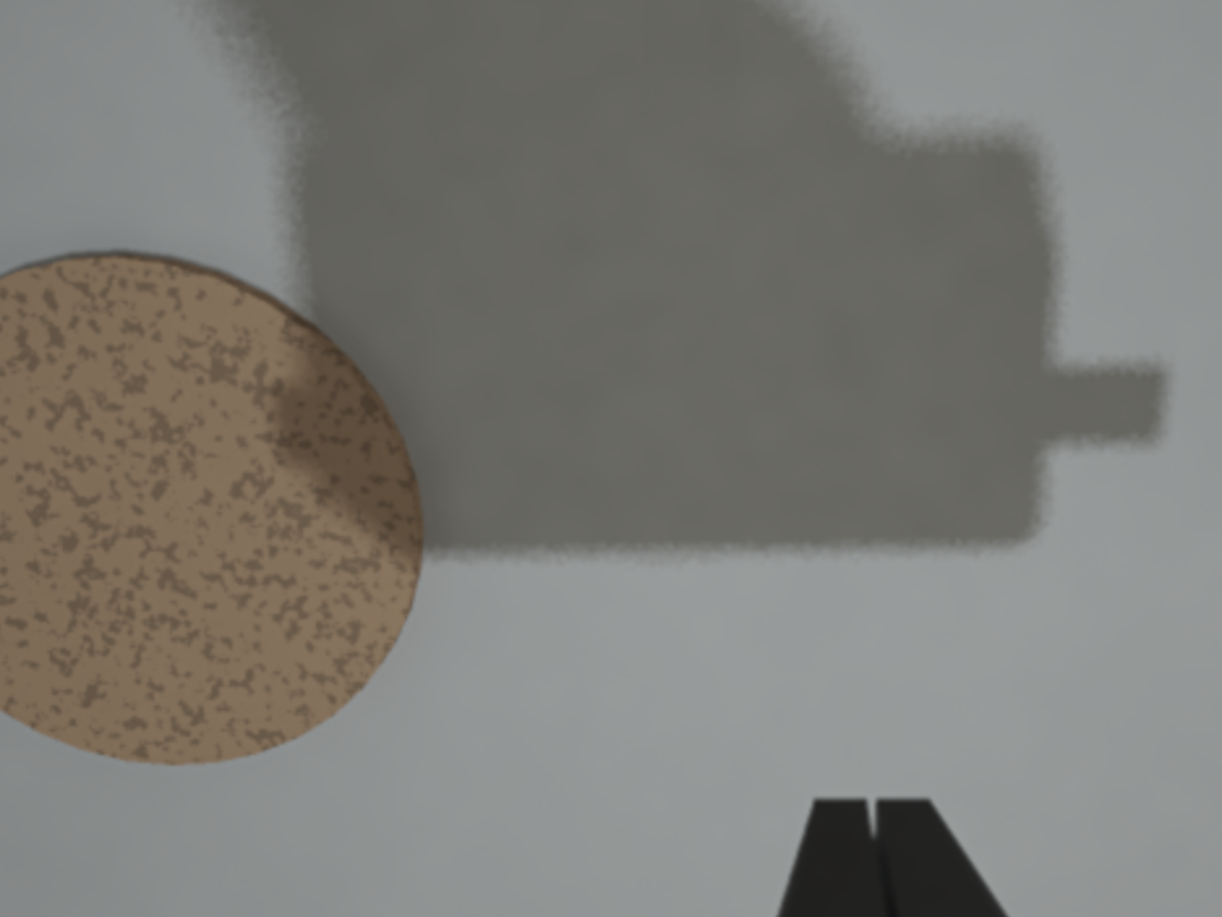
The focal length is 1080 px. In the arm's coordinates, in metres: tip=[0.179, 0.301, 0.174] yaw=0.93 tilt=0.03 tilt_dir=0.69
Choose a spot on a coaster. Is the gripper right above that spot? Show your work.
Coaster: pixel (160, 510)
Spot straight below the gripper: (816, 565)
Error right in the image ≈ -0.112 m
Error up in the image ≈ 0.014 m
Image right, in the arm's axes = (cos(yaw), sin(yaw)) = (cos(0.93), sin(0.93)) = (0.598, 0.802)
Image up, in the arm's axes = (-sin(yaw), cos(yaw)) = (-0.802, 0.598)
Move = error right * image right + error up * image up = -0.112 * (0.598, 0.802) + 0.014 * (-0.802, 0.598) = (-0.078, -0.081) m
Goal = tip + move = (0.179, 0.301) + (-0.078, -0.081) = (0.101, 0.220) m
Distance to move = sqrt((-0.078)^2 + (-0.081)^2) = 0.112 m
Lined up (within 0.02 m)? 0.112 >= 0.02, so no
